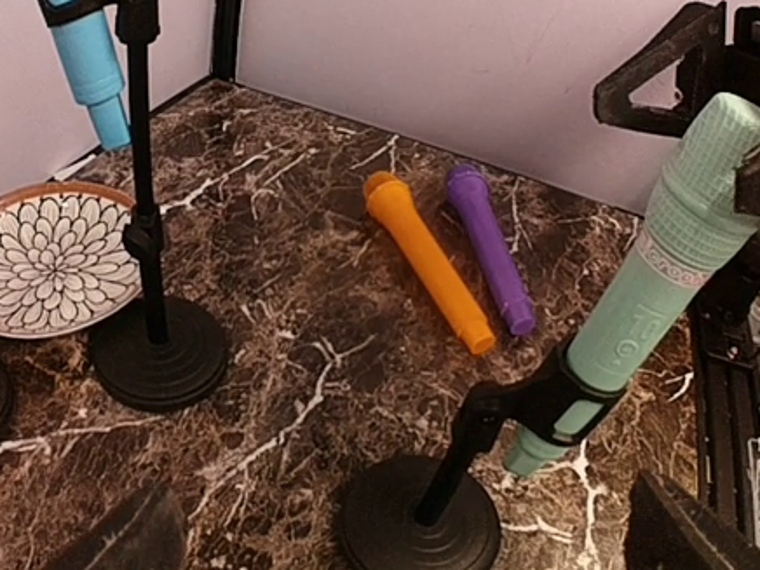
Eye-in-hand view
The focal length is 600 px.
### If this image were rotated 180 degrees, which side of the green microphone would the gripper be on, left or right?
right

### Which of the gripper's sides, left or right, faces the green microphone from the wrist camera's view?
right

